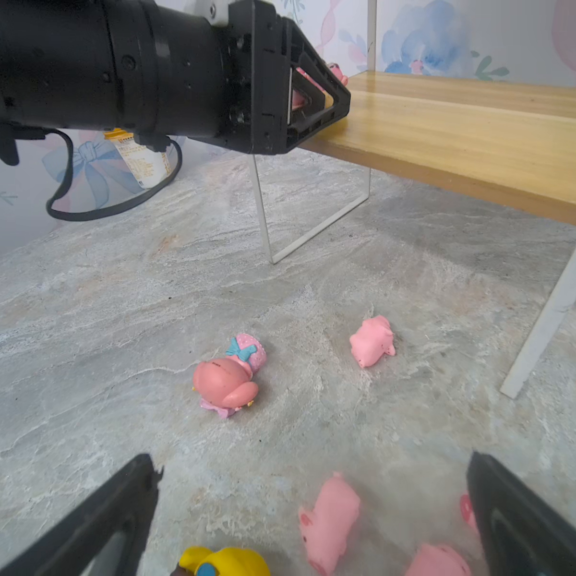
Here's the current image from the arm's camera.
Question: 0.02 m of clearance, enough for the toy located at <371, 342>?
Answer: no

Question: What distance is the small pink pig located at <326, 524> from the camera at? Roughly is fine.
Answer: 0.19 m

